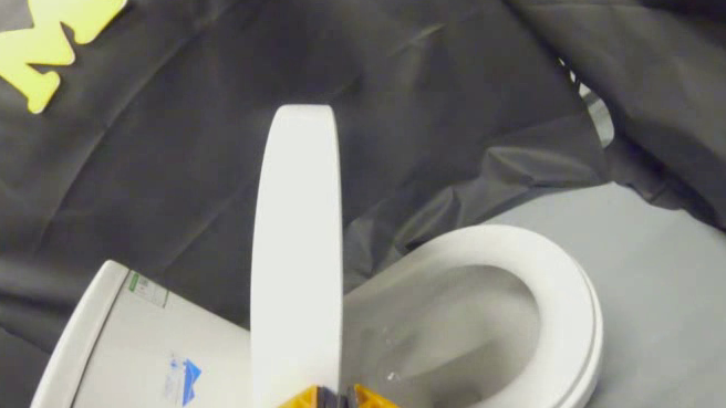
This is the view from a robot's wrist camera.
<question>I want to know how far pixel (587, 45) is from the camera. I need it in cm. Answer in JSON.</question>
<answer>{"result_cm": 52.1}</answer>
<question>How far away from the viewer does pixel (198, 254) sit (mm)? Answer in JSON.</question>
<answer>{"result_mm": 980}</answer>
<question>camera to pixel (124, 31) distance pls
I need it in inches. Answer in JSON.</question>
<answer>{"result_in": 24.1}</answer>
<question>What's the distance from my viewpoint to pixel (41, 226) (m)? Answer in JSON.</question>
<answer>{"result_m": 0.705}</answer>
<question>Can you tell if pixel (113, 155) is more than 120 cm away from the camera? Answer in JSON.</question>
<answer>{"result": false}</answer>
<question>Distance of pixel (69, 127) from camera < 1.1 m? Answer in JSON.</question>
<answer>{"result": true}</answer>
